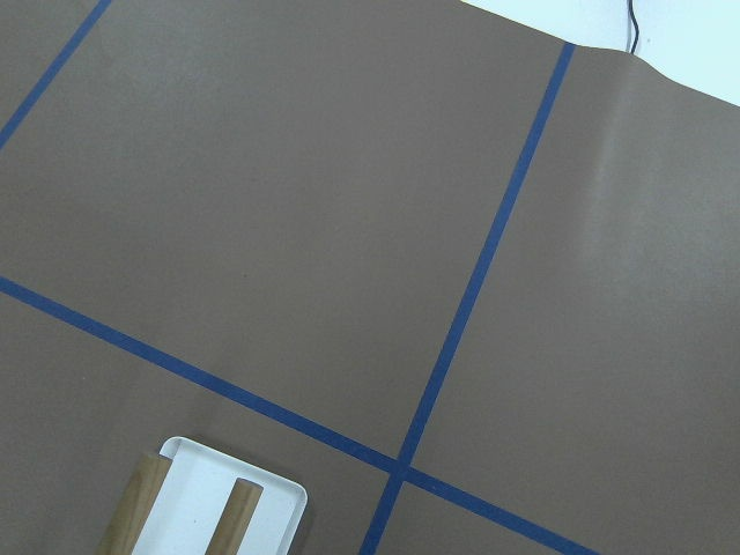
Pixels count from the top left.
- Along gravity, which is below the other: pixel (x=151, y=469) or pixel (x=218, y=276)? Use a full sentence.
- Of pixel (x=151, y=469) and pixel (x=218, y=276), pixel (x=218, y=276) is lower.
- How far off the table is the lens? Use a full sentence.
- The lens's height over the table is 39.6 cm.
